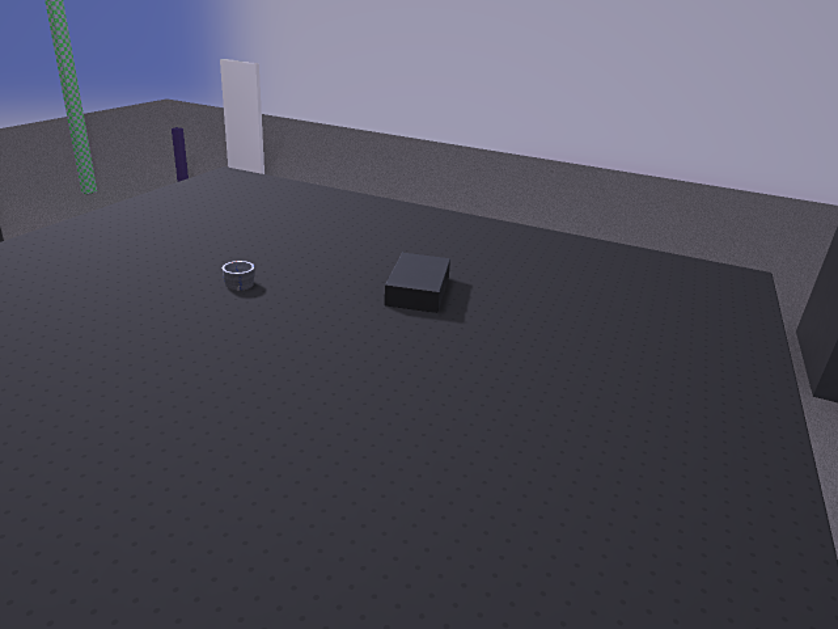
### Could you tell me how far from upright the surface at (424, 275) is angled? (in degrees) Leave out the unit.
90

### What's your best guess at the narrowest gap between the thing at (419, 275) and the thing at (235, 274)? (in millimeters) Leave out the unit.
135

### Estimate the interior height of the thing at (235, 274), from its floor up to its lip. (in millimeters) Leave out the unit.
17

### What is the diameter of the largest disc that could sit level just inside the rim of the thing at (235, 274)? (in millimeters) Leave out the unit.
27

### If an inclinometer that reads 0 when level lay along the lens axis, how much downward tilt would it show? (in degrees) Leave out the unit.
28

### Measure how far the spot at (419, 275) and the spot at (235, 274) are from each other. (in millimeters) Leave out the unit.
181

